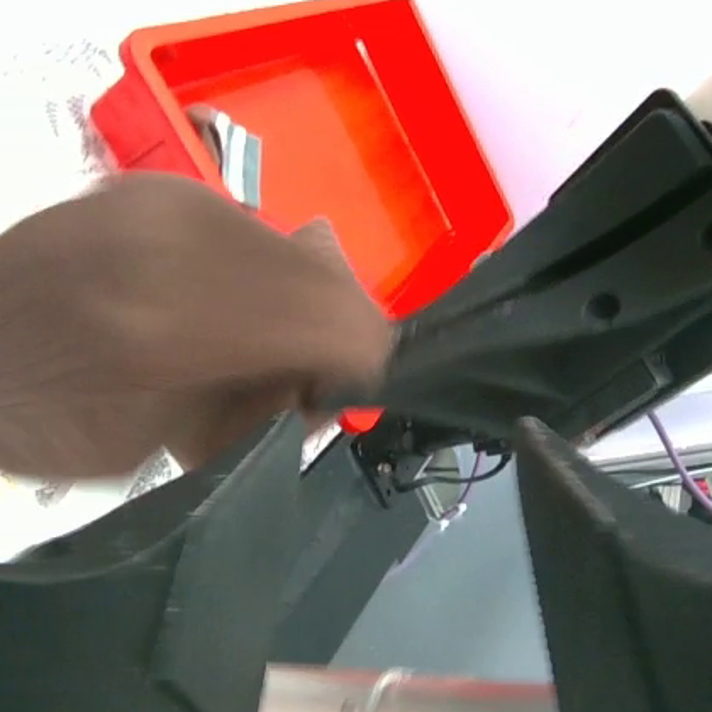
To be level with the sock near column 117, row 341, the gripper must still advance 0.6 inches.
To be in line with the sock near column 117, row 341, the fingertips should slide 2.6 inches to the left.
The pole near column 389, row 706 appears at a camera distance of 5.6 inches.
